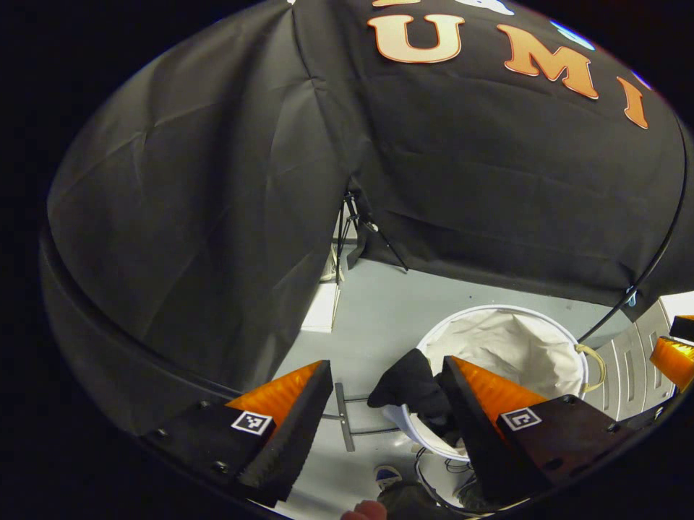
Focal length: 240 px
Estimate, in the real 3D scene, the distance from point (272, 401) to point (382, 236). (in mm) No need to be exact. Number only.

916

What's the camera-distance offset of point (279, 233) beyond point (272, 401)? (in mm) No need to be exact. Number only.

718

I'd like the distance from the camera to the tripod leg near (388, 245). (in mm) No need to be exact. Number only.

984

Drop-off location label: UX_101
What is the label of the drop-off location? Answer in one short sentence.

The drop-off location is labelled UX_101.

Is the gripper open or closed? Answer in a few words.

It is open.

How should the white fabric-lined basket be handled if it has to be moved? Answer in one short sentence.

Lift it by its rope handles and keep it level so nothing spills out.

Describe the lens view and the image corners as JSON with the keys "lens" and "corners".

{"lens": "wide-angle fisheye", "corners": "dark"}

